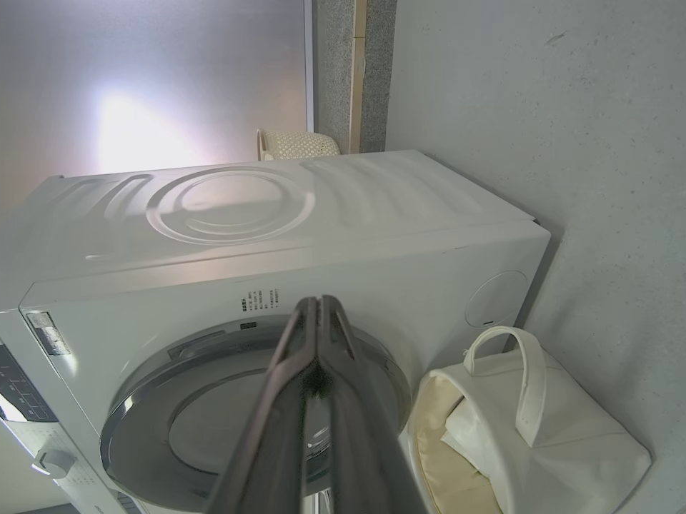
### How much deeper does point column 302, row 68 sit in the image than the woven container near column 296, row 144? No need to be exact.
6 inches, approximately.

### Checking: how far is point column 126, row 149 from my camera right now? No need to be exact.
It's about 41 inches away.

### what is the distance from camera to point column 115, row 98 minus the distance to point column 134, row 315
No need to be exact.
24 inches.

